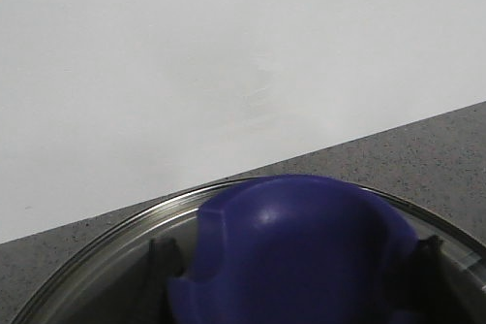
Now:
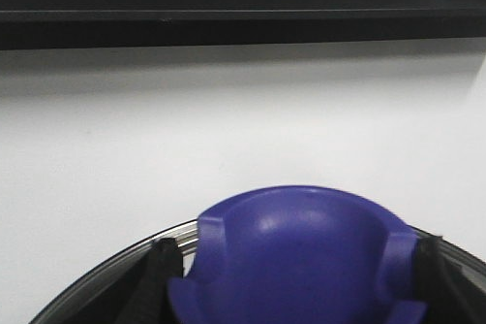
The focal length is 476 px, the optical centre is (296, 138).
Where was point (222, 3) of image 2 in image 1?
out of view
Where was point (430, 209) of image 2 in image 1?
[324, 42]
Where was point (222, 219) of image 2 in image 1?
moved
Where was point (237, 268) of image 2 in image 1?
moved
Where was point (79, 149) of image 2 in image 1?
out of view
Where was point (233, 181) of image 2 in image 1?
[43, 6]
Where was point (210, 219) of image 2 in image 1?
moved
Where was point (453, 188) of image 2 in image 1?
[350, 15]
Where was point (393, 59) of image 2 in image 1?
out of view
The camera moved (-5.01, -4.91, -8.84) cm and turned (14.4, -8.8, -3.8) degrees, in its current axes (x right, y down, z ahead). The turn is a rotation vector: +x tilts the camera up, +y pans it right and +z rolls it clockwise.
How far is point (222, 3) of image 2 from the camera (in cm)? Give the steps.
In image 1: out of view, so can't triangulate
Estimated depth ≈ 31.1 cm
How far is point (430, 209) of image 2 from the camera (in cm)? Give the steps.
In image 1: (324, 42)
Lens distortion: small
Corrected for the turn = (324, 42) rotated by (-14.4, 8.8, 3.8) degrees = (400, 167)
Disparity in y = 167 − 209 = -42 px
Pixels from centre = 167 − 138 = 29 px
Depth = (focal length × move down − pixels from centre × move ahead) / disparity = (476 × (-4.91) − 29 × (-8.84)) / (-42) = (-2337.16 − (-256.36)) / (-42) = -2080.8 / (-42) = 49.5 cm
